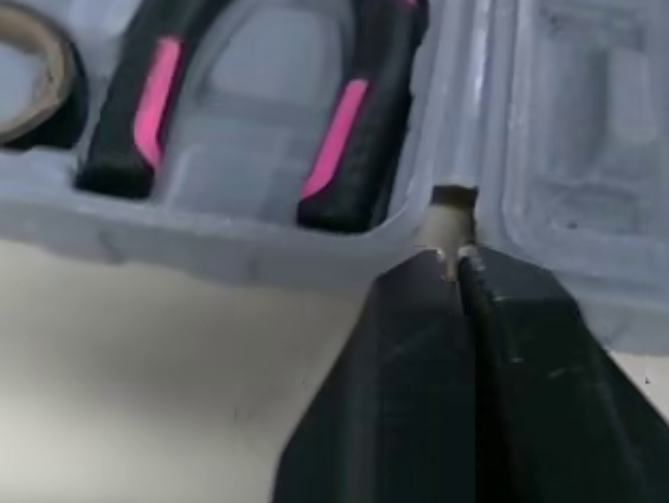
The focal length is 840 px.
<question>Ranking the point at [194, 90] and the point at [92, 410] by distance from the camera, which comes out farther? Reply in plain English.</question>
<answer>The point at [194, 90] sits farther back.</answer>
<question>Ranking the point at [478, 276] and the point at [165, 331] by distance from the camera, which comes out farther? Reply in plain English.</question>
<answer>The point at [165, 331] sits farther back.</answer>
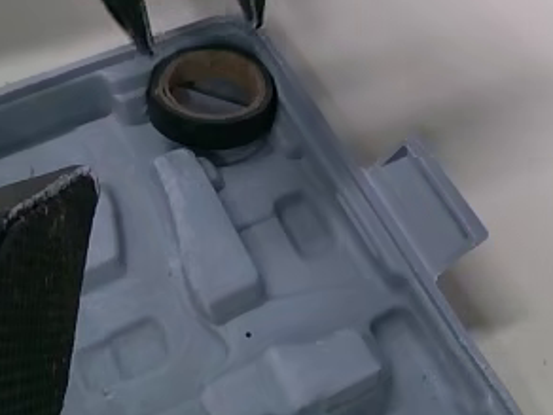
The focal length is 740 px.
<question>Ranking the point at [237, 340] and the point at [349, 78] by distance from the camera, which comes out farther? Reply in plain English.</question>
<answer>The point at [349, 78] sits farther back.</answer>
<question>Ranking the point at [88, 230] and the point at [84, 78] by distance from the camera, which comes out farther? Reply in plain English.</question>
<answer>The point at [84, 78] sits farther back.</answer>
